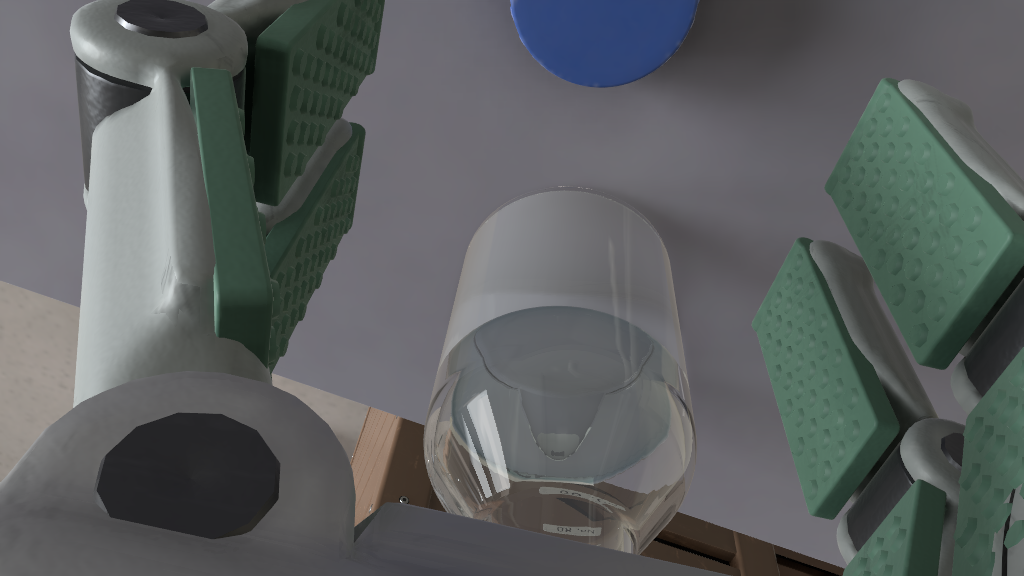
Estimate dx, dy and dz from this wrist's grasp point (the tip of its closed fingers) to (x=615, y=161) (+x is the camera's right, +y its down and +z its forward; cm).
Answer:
(2.0, -2.5, 13.0)

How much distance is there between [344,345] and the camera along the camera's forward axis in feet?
1.009

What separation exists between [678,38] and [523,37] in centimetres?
4.0

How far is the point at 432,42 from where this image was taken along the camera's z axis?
0.242m

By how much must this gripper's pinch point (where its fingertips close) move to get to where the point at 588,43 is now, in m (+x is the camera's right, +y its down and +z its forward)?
(0.007, -0.048, 0.085)

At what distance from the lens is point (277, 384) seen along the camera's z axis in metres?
1.517

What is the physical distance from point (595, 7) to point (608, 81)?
0.77 inches

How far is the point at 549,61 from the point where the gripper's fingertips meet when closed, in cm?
9.9

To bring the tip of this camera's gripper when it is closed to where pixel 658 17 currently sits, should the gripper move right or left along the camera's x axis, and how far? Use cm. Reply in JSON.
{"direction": "right", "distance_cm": 2.4}

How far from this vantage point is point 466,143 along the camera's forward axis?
10.18 inches

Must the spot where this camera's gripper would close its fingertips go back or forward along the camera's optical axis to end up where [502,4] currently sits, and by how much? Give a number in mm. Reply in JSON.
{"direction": "forward", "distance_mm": 106}

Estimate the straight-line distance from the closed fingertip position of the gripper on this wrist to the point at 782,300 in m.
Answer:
0.041

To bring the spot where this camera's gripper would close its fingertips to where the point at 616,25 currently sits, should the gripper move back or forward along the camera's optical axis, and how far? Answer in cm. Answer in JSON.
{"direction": "forward", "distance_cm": 8.2}

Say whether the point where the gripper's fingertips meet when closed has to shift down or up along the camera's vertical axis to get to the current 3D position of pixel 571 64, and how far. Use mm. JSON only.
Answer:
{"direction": "up", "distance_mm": 44}

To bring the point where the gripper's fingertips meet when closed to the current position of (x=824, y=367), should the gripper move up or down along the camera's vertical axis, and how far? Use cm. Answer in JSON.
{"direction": "down", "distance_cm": 2.7}

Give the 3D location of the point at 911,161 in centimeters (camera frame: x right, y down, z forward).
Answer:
(5.5, -1.7, 11.3)

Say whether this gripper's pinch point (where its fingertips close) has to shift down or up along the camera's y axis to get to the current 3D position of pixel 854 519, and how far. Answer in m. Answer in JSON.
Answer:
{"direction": "down", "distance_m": 0.047}

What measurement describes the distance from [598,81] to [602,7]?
1.9 cm

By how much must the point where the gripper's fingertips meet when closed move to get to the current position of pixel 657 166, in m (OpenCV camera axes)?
(0.033, -0.023, 0.130)

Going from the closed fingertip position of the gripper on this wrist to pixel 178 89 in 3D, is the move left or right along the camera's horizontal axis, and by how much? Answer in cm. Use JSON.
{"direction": "left", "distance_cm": 4.2}
